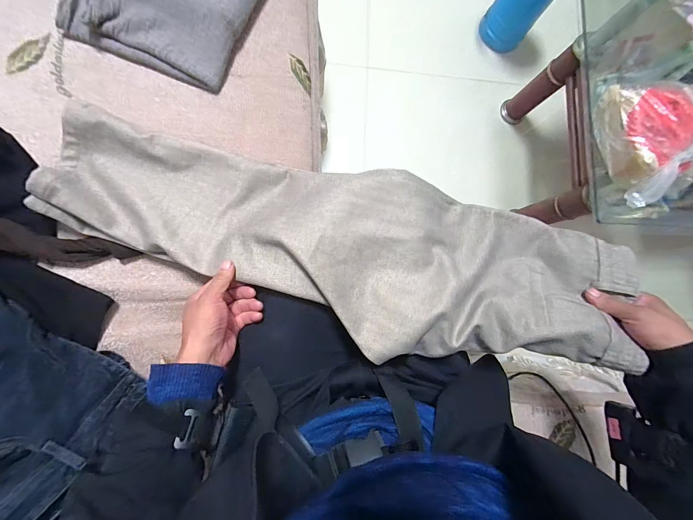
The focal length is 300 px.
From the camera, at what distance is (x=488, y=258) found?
441mm

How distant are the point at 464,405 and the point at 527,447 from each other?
0.145m

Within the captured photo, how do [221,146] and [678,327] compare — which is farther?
[221,146]

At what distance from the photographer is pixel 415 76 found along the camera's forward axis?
1.037 m

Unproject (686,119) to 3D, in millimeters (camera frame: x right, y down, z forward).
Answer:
(527, -218, 459)

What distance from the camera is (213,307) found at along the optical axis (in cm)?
35.3

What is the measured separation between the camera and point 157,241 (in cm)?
41.6

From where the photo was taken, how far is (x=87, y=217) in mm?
404

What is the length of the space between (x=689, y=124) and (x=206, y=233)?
76.1cm

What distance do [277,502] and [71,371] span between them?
0.333 meters

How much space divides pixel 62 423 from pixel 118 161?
0.363 meters

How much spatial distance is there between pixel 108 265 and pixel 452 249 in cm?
51.6

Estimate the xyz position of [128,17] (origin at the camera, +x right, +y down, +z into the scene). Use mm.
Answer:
(-325, -362, 442)

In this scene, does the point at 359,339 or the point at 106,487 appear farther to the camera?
the point at 359,339

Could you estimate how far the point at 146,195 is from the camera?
43.4 cm

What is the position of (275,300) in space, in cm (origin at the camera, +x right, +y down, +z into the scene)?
(-9.9, 5.7, 41.2)

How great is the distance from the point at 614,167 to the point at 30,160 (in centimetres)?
93.4

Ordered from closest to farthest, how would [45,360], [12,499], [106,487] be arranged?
1. [106,487]
2. [12,499]
3. [45,360]

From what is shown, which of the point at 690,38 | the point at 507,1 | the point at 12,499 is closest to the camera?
the point at 12,499

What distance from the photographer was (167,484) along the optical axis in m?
0.268

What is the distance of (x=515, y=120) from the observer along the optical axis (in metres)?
0.961

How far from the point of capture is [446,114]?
1.034 metres

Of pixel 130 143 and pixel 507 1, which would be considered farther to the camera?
pixel 507 1
